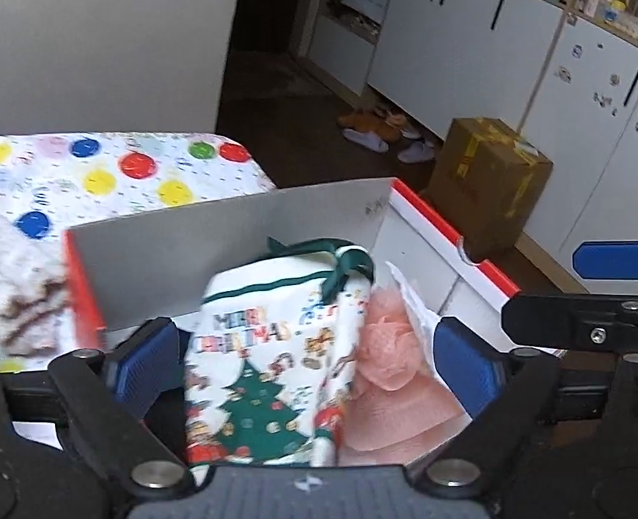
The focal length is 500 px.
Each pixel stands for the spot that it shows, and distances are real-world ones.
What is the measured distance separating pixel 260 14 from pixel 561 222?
214.0cm

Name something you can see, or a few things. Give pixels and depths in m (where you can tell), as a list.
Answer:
- fuzzy white-brown cloth [10, 289]: 0.319 m
- pink mesh puff [389, 363]

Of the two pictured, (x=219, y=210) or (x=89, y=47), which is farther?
(x=89, y=47)

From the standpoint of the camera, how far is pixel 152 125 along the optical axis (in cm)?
131.8

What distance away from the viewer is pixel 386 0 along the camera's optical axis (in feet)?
8.10

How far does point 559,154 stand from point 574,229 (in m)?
0.29

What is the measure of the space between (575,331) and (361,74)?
2695mm

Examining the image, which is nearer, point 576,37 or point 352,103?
point 576,37

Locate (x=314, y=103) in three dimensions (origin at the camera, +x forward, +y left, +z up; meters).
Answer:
(2.626, 0.022, 0.835)

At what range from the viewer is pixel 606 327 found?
0.14m

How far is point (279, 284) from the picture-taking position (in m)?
0.34

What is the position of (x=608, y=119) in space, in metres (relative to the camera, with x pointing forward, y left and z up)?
(1.525, -1.035, 0.469)

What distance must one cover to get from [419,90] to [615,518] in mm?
2428

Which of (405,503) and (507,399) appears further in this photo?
(507,399)

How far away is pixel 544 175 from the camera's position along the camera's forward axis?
1754 millimetres

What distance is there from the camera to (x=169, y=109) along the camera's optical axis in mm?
1313

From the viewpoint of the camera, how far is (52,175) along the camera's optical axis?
482mm

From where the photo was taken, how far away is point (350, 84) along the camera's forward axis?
8.959 ft
